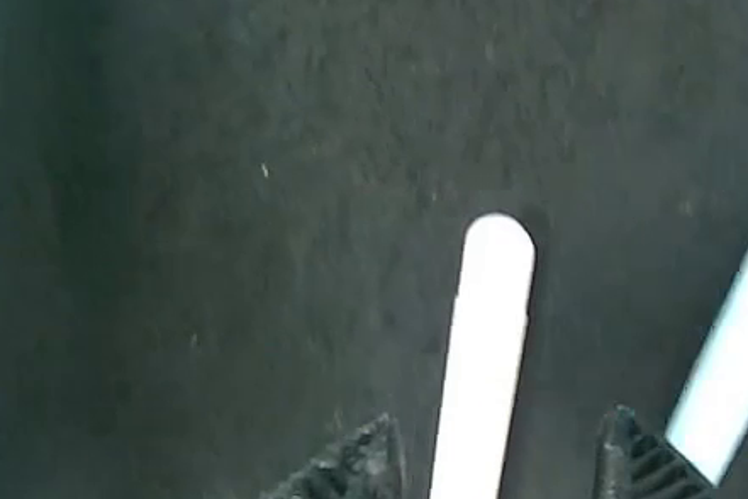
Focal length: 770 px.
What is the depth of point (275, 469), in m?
0.158
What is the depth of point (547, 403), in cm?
15.2
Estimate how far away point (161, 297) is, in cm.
14.7
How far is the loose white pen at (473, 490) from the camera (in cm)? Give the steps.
Physical size ≈ 1.3 cm
Endpoints: (431, 484), (498, 494)
Size in pixels = √((498 − 431)² + (494 − 484)²) = 68 px
Depth = focal length × physical size ÷ size in pixels = 770 × 1.3 ÷ 68 = 14.7 cm
